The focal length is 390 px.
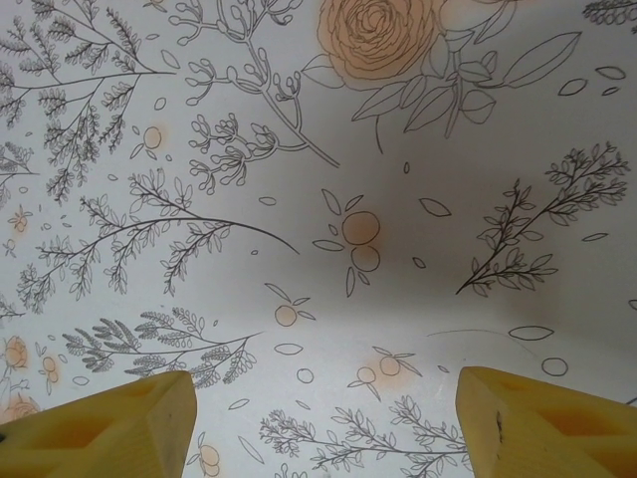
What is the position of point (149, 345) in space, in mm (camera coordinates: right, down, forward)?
(-74, 46, 167)

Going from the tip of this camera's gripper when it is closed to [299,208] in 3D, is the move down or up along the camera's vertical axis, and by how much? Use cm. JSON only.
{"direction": "up", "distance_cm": 4.6}

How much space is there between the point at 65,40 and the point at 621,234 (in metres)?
0.222

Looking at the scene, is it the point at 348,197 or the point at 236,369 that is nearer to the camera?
the point at 348,197

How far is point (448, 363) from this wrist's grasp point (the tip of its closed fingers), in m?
0.047

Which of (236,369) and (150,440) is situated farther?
(236,369)

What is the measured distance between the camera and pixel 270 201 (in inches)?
5.47

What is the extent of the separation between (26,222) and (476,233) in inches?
8.16

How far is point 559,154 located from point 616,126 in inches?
0.56

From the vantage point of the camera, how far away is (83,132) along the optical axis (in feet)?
0.561

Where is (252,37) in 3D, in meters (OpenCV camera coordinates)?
(-0.024, -0.071, 0.136)

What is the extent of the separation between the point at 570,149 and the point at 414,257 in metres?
0.052

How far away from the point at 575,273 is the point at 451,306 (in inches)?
1.36

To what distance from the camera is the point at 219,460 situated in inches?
6.23

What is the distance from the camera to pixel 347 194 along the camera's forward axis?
5.04 inches

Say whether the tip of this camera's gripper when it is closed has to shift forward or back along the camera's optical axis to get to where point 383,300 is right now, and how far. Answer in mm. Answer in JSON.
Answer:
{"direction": "forward", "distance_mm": 33}

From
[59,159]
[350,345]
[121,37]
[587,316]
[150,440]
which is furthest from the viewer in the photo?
[59,159]

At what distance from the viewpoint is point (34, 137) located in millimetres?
183

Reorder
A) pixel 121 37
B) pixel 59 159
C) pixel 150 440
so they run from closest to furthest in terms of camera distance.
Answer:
pixel 150 440 → pixel 121 37 → pixel 59 159

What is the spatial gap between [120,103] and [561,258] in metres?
0.172

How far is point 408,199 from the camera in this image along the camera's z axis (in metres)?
0.121

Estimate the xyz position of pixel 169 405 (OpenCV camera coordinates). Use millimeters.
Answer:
(-31, 35, 80)

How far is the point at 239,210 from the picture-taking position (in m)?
0.144

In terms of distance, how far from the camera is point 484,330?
116 mm

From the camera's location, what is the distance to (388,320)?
0.127m

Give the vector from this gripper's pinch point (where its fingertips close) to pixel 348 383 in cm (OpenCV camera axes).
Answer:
(0.8, 1.4, 4.0)

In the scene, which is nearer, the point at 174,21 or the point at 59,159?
the point at 174,21
